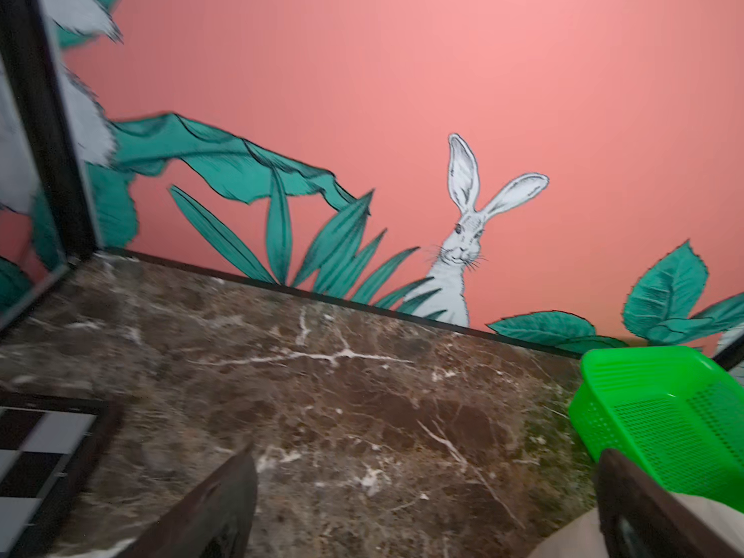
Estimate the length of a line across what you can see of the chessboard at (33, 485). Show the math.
Physical span ≈ 12.5 cm
Edge pixels: (33, 396), (33, 557)
Apparent span = 557 - 396 = 161 px
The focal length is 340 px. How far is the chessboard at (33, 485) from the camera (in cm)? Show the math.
Distance = focal length * physical span / apparent span = 340 * 12.5 / 161 = 26.4 cm
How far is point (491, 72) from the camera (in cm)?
41.2
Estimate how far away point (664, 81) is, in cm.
43.6
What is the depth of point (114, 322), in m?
0.402
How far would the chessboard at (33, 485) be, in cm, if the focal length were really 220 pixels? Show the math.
Distance = focal length * physical span / apparent span = 220 * 12.5 / 161 = 17.1 cm
